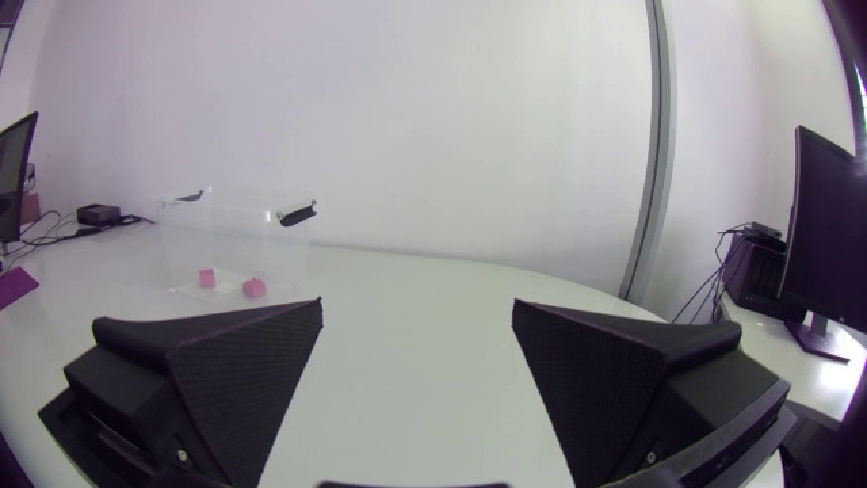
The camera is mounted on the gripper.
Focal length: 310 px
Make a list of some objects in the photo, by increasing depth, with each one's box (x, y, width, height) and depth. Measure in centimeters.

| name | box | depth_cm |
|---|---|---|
| clear plastic box | [157, 187, 159, 121] | 38.1 |
| pink cube | [242, 278, 24, 20] | 40.7 |

